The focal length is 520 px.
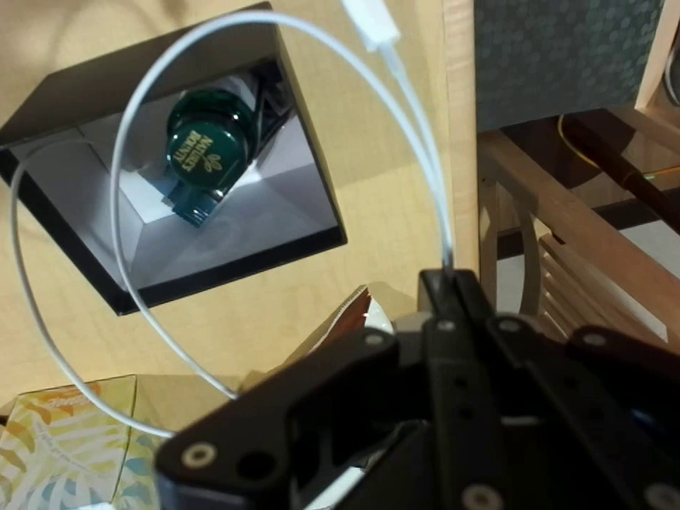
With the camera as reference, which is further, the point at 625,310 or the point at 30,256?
the point at 625,310

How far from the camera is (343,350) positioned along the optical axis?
0.12m

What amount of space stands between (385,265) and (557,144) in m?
1.00

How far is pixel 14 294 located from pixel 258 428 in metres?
0.43

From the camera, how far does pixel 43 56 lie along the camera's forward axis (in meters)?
0.33

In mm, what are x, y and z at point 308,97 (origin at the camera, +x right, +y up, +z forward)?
(-22, 112, 370)

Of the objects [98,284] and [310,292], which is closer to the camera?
[98,284]

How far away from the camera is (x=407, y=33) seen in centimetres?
35.2

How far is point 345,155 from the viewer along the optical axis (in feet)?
1.32

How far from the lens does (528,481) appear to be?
0.266 feet

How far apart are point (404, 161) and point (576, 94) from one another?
0.45 metres

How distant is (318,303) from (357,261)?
5.9 cm

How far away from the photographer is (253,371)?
21.16 inches

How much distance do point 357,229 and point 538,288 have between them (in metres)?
0.50

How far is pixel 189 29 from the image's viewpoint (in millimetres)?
328

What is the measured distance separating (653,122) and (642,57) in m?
0.10

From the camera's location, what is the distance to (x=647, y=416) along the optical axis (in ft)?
0.35

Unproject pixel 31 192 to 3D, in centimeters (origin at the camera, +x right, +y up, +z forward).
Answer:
(-16.2, 3.3, 28.0)

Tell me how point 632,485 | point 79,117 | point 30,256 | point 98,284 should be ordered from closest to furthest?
point 632,485, point 79,117, point 98,284, point 30,256

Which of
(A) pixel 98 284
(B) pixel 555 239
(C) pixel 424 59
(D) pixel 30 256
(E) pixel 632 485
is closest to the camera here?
(E) pixel 632 485

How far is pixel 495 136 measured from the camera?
780 millimetres

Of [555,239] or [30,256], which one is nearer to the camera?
[30,256]

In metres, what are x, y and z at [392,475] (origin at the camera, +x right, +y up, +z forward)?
(0.008, -0.036, 0.083)
